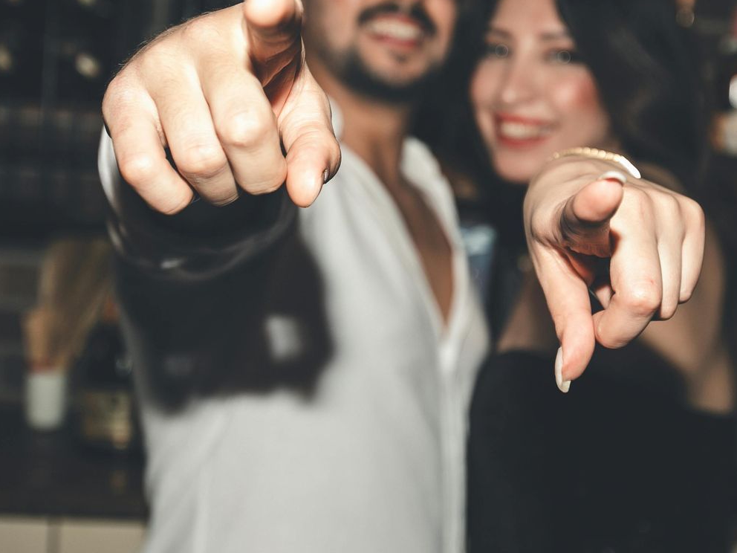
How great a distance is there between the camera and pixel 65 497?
123 cm

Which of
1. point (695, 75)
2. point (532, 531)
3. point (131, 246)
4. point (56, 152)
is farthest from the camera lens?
point (56, 152)

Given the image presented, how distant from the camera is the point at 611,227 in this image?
442mm

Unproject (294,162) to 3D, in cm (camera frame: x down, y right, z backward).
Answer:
(-5, -3, -41)

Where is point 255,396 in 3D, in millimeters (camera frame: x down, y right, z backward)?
(119, -111, -921)

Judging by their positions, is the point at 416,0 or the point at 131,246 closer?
the point at 131,246

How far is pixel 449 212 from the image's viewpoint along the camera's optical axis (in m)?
1.23

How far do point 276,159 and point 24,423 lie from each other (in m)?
1.27

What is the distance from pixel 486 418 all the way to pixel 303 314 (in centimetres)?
22

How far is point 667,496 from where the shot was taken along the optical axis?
91 cm

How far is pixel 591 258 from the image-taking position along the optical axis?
483 millimetres

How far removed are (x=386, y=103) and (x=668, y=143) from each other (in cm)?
38

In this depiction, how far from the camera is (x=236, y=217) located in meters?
0.57

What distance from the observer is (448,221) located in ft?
4.00

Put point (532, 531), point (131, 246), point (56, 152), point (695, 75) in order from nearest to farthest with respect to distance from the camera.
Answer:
point (131, 246), point (532, 531), point (695, 75), point (56, 152)

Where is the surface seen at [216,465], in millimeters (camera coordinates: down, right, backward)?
(188, -150, -927)

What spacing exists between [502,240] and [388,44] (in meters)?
0.36

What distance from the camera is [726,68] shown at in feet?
5.11

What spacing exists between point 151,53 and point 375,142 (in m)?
0.79

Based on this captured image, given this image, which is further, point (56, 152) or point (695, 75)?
point (56, 152)

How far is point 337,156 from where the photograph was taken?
0.42 m

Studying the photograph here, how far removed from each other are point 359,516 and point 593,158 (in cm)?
49

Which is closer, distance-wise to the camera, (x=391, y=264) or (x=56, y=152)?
(x=391, y=264)
